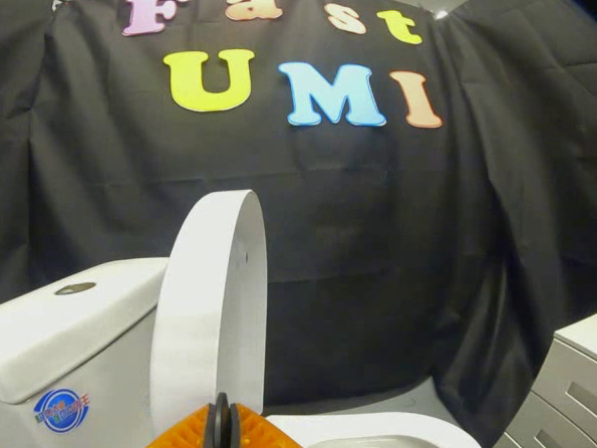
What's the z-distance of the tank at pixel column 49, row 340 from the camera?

165 mm

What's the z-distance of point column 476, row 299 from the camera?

1114 mm

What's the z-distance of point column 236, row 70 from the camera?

954 mm

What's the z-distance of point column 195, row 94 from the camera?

912 mm

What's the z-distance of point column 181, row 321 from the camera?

135 mm

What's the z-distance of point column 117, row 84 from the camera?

821 mm

